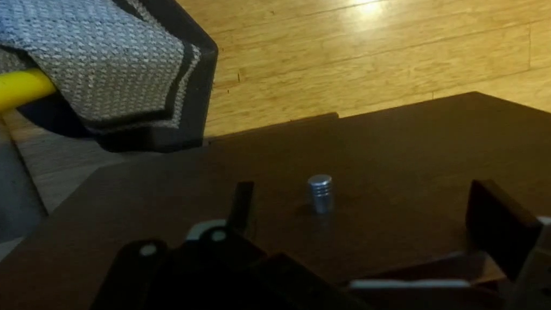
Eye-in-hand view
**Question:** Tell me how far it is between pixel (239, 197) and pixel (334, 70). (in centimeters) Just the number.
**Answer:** 99.9

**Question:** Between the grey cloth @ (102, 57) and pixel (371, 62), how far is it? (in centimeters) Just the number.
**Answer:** 68.5

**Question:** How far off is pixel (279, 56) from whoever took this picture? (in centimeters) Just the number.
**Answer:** 107.3

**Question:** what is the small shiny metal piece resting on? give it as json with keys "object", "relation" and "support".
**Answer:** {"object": "small metal piece", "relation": "on", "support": "dark brown surface"}

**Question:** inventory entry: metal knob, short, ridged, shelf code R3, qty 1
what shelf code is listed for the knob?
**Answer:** R3

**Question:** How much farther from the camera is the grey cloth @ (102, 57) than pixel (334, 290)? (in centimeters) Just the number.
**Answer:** 76.1

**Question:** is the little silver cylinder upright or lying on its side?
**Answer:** upright

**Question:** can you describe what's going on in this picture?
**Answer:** a dark brown board or tabletop sits above a light wood floor, with a small silver ridged cylinder on it. a grey woven mat or cloth with a dark border is at the upper left, with something yellow beside it. black gripper parts show along the bottom and right edges.

